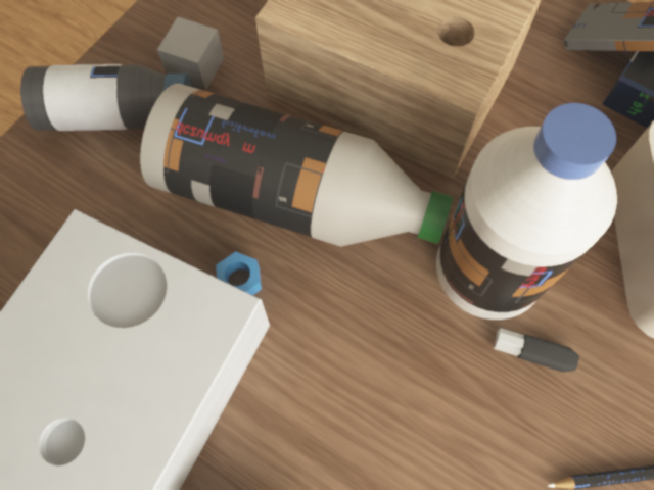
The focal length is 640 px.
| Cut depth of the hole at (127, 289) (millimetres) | 4mm |
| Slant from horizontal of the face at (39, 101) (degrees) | 41 degrees |
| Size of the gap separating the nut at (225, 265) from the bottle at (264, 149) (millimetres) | 23mm |
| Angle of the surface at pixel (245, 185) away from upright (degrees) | 39 degrees |
